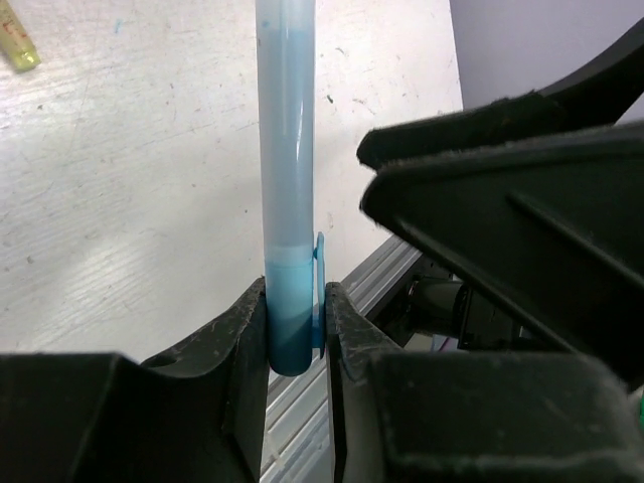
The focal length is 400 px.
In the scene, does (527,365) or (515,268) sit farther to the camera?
(515,268)

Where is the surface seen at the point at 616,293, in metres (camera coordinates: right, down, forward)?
(0.074, 0.012, 0.096)

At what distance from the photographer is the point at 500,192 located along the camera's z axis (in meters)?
0.092

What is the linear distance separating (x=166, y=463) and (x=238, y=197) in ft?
0.747

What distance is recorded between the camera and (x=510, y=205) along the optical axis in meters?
0.093

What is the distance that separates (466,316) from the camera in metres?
0.376

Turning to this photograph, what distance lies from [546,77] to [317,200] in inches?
15.40

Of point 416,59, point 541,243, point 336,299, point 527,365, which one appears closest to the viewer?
point 527,365

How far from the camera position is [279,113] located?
0.097m

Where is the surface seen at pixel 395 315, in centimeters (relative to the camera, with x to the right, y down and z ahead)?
(8.9, 7.7, 43.1)

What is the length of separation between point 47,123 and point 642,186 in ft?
0.747

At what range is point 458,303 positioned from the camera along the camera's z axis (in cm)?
39.7

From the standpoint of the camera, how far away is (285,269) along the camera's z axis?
0.362 feet

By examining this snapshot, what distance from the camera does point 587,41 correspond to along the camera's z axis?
46.8cm

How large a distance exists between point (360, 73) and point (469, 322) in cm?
25.2

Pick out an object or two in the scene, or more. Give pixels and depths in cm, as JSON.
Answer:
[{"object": "pale blue pen", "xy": [287, 132], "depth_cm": 9.8}]

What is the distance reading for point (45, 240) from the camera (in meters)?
0.189

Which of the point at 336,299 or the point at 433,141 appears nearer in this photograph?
the point at 336,299
